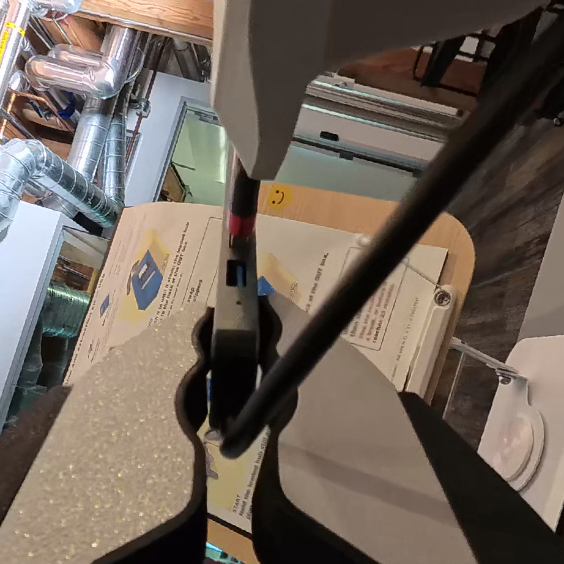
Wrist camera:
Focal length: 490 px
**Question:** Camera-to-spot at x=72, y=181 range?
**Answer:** That's 306.9 cm.

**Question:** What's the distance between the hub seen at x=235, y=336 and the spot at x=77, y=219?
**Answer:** My estimate is 379.8 cm.

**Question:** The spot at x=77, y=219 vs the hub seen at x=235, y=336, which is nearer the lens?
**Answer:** Going with the hub seen at x=235, y=336.

